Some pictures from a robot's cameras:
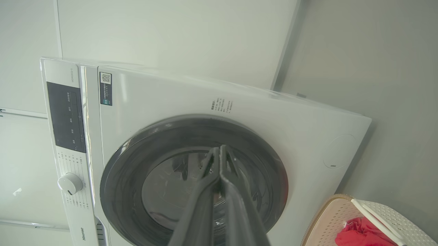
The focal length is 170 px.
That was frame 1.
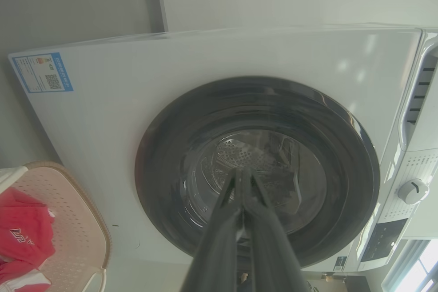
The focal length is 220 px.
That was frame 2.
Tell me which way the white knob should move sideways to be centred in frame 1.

right

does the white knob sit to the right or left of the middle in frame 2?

right

